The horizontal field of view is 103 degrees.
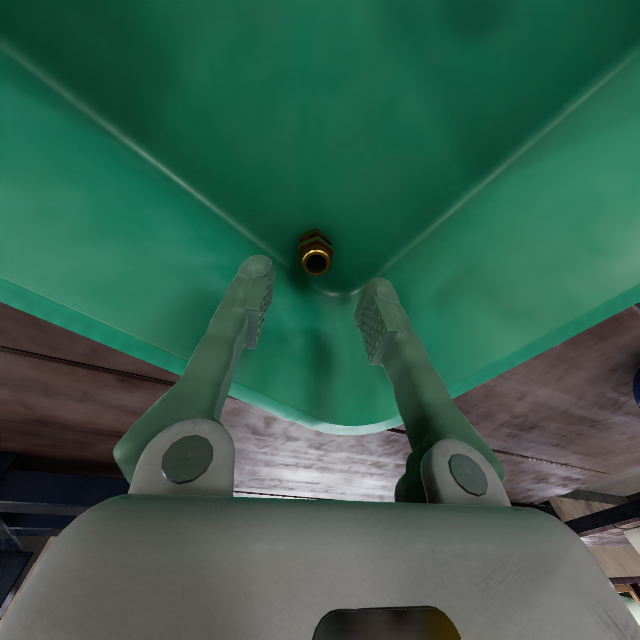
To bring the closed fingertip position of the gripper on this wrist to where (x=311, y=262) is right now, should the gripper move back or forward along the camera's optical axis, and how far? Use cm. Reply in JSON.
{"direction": "forward", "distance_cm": 5.9}

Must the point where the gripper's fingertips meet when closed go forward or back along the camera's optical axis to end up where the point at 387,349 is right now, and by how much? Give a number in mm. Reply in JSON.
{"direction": "back", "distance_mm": 25}

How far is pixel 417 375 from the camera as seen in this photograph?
8.9cm

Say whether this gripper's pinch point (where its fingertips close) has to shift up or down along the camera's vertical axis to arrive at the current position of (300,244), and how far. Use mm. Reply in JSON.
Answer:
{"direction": "up", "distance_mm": 40}

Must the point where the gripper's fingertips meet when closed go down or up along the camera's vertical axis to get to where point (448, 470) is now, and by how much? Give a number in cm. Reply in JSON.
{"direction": "down", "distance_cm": 5.1}

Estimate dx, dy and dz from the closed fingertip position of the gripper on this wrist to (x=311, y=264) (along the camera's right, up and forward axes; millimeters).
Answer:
(-5, 27, 56)

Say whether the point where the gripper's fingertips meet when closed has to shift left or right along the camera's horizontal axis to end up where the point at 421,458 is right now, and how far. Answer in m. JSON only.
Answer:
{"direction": "right", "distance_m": 0.029}

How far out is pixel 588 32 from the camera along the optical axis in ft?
0.457

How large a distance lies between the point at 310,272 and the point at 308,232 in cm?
3.5

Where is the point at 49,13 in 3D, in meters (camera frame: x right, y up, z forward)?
(-0.130, 0.148, 0.122)

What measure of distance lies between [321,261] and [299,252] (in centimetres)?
2.0

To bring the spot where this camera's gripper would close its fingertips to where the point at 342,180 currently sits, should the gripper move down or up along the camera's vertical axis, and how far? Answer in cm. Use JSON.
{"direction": "up", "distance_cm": 8.2}

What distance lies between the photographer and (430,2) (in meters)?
0.129

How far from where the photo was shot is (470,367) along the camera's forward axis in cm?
14.5

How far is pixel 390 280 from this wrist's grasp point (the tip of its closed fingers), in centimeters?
9.7

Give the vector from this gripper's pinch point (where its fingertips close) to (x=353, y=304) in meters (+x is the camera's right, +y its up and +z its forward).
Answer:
(0.031, -0.001, 0.089)

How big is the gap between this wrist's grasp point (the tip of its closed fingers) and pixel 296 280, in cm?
8.1

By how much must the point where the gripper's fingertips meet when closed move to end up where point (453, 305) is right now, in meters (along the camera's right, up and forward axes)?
(0.088, -0.005, 0.030)

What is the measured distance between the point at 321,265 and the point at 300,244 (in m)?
0.021

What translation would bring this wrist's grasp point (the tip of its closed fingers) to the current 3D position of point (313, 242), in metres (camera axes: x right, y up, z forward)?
(-0.003, 0.040, 0.043)
